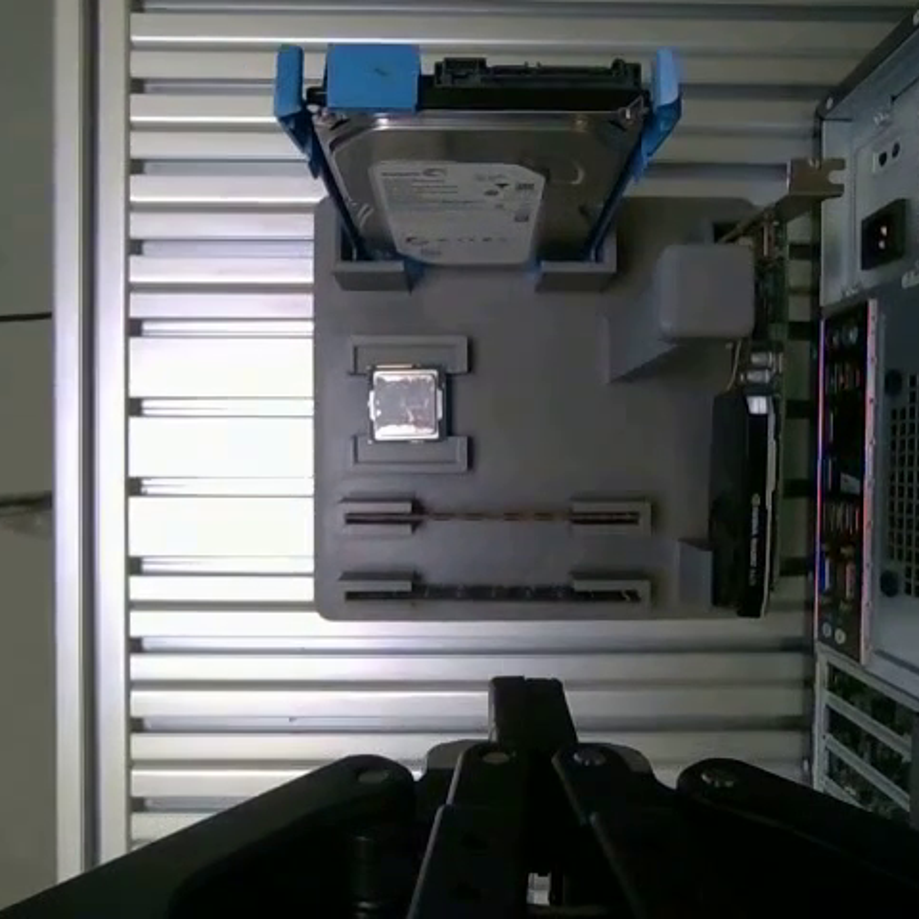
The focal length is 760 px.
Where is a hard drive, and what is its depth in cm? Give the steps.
Position in the image: (464, 184)
Edge pixels: (303, 152), (646, 161)
Apparent size = √((646 - 303)² + (161 - 152)²) = 343 px
Actual size ≈ 11.0 cm
Distance = focal length × actual size / apparent size = 760 × 11.0 / 343 = 24.4 cm
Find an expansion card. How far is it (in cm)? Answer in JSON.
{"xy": [739, 498], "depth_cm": 30.1}
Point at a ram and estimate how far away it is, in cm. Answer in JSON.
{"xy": [494, 515], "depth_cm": 36.5}
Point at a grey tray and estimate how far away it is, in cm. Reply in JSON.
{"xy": [667, 556], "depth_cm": 36.7}
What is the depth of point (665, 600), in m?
0.369
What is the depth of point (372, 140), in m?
0.230
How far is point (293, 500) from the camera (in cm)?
37.3
